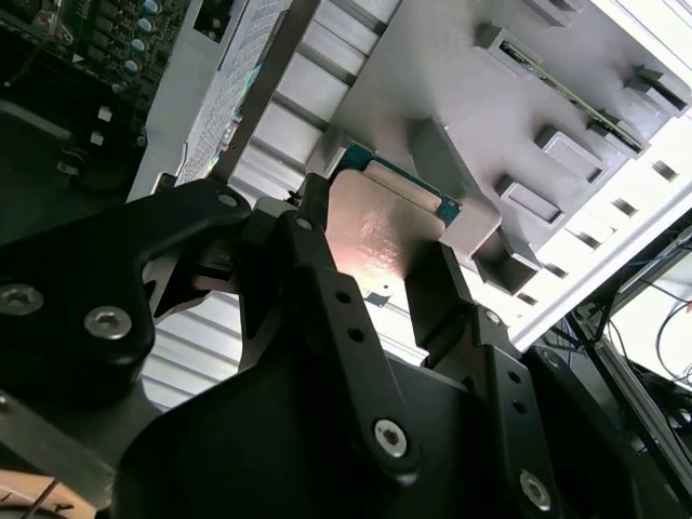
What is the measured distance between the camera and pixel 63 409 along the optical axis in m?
0.059

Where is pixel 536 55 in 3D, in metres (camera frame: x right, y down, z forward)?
(0.126, -0.132, 0.278)

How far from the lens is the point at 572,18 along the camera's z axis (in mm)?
282

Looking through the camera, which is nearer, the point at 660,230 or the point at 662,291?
the point at 660,230

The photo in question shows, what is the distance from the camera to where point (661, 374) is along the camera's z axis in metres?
1.489

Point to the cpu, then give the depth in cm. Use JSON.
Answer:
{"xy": [378, 233], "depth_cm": 14.8}

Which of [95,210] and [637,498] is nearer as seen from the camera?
[637,498]

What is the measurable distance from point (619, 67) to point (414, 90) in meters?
0.145

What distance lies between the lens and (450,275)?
134 mm

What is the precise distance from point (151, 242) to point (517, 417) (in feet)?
0.252

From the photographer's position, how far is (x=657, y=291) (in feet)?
4.219

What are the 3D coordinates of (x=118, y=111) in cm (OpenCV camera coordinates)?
(-16.1, -10.4, 30.3)

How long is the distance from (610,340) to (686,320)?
43.3cm

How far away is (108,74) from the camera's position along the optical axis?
0.963 feet

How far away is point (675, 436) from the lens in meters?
1.051

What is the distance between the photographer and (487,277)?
0.366 m

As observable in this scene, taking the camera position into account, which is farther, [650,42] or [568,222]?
[568,222]

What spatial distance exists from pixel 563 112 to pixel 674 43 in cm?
8.0
